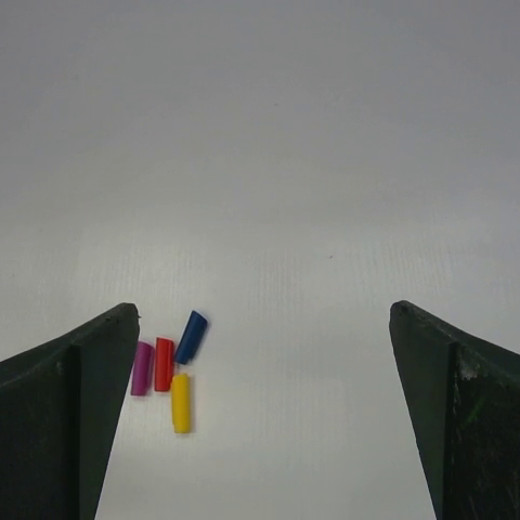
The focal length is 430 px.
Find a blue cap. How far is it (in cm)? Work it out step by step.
Pixel: (192, 336)
Edge pixels: (181, 363), (201, 315)
Span in pixels = sqrt((201 - 181)^2 + (363 - 315)^2) = 52 px
True span ≈ 3.9 cm
Depth = focal length * true span / span in pixels = 430 * 3.9 / 52 = 32.2 cm
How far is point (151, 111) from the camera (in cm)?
42.6
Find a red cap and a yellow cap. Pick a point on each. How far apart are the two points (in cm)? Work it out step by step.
Red cap: pixel (164, 346), depth ≈ 32.8 cm
Yellow cap: pixel (180, 381), depth ≈ 31.7 cm
Gap in the image plane ≈ 2.9 cm
Depth gap = 32.8 - 31.7 = 1.1 cm
Total distance = sqrt(gap in the image plane^2 + depth gap^2) = sqrt(2.9^2 + 1.1^2) = 3.1 cm
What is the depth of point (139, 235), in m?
0.378
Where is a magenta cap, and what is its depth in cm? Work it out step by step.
Pixel: (142, 368)
Edge pixels: (139, 394), (145, 344)
Span in pixels = sqrt((145 - 139)^2 + (394 - 344)^2) = 50 px
True span ≈ 3.8 cm
Depth = focal length * true span / span in pixels = 430 * 3.8 / 50 = 32.7 cm
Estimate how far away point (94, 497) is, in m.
0.113
